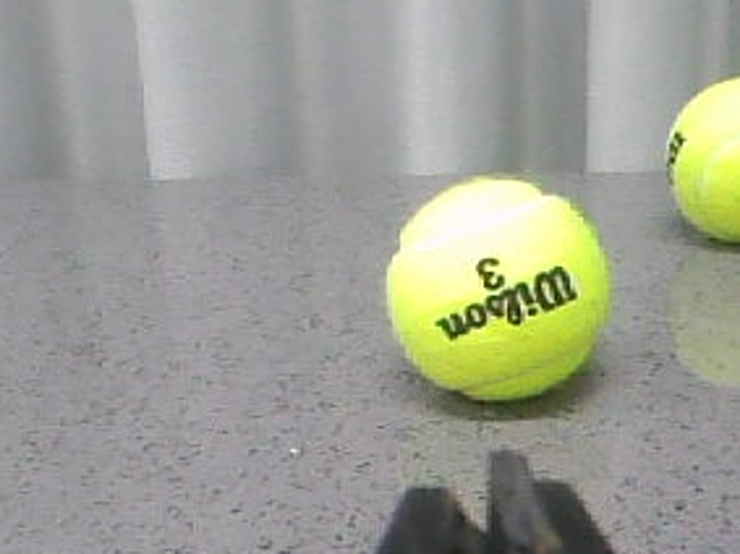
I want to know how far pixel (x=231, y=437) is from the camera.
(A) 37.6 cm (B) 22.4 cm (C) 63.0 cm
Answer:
(A) 37.6 cm
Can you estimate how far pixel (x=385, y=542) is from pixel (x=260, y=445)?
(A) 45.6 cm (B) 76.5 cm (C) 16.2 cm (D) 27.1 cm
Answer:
(D) 27.1 cm
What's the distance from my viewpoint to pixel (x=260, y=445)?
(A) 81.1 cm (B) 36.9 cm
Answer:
(B) 36.9 cm
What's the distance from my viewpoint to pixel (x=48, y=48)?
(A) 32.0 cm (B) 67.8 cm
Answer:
(B) 67.8 cm
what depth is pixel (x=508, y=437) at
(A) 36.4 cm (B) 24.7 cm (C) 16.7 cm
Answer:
(A) 36.4 cm
